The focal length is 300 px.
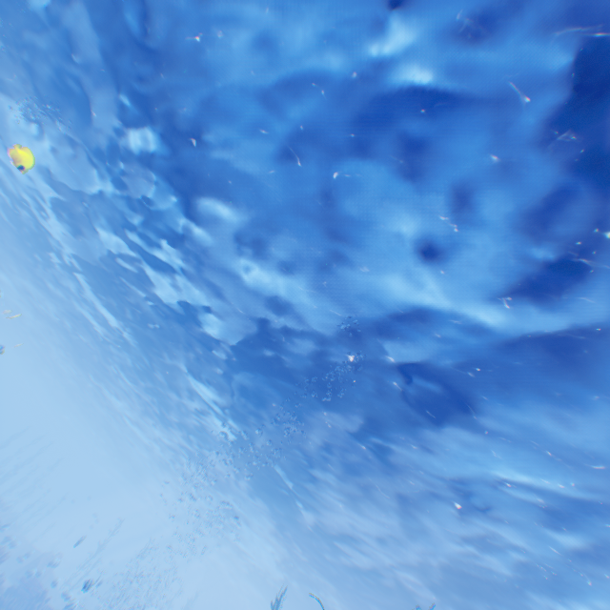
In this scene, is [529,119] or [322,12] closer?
[529,119]

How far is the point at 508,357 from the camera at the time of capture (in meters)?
7.18

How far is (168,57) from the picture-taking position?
824 centimetres

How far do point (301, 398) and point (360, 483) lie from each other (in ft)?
15.6

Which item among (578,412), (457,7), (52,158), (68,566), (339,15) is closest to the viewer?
(457,7)

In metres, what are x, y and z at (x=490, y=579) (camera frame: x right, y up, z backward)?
(7.11, -10.55, -11.70)

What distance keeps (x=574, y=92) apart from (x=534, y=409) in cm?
660

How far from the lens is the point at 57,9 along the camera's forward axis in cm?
955

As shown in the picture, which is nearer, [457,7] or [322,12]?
[457,7]

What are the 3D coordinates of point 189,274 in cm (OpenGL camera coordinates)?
(-483, 129, -1273)

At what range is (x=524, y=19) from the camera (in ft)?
15.0

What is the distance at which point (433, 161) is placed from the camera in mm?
6094

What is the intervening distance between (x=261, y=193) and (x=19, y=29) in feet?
37.9

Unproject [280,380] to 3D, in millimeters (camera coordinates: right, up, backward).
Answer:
(-1027, -3201, -12883)

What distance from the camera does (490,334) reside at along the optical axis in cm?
714

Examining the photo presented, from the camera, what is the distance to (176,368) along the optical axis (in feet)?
60.1

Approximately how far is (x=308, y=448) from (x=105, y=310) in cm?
1586

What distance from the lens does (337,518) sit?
16.4 meters

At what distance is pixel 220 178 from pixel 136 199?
5071 mm

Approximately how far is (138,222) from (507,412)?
14.7 m

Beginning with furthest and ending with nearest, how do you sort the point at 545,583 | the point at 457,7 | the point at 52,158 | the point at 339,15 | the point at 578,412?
the point at 52,158, the point at 545,583, the point at 578,412, the point at 339,15, the point at 457,7

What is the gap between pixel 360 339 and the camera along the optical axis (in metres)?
9.38

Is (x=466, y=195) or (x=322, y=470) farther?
(x=322, y=470)
